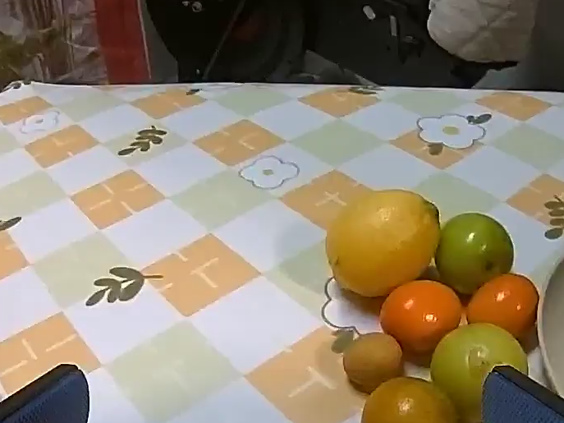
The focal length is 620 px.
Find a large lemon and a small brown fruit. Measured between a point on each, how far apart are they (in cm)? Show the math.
Large lemon: pixel (384, 243), depth ~ 32.0 cm
Small brown fruit: pixel (373, 362), depth ~ 29.3 cm
Gap across the image ~ 5.8 cm
Depth gap = 32.0 - 29.3 = 2.7 cm
Straight-line distance = sqrt(gap across the image**2 + depth gap**2) = sqrt(5.8**2 + 2.7**2) = 6.4 cm
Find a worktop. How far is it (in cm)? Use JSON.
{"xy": [167, 264], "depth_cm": 38.7}
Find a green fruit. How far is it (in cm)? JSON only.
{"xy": [476, 254], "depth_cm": 32.7}
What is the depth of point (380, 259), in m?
0.320
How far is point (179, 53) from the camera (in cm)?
149.6
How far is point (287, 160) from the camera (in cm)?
46.9
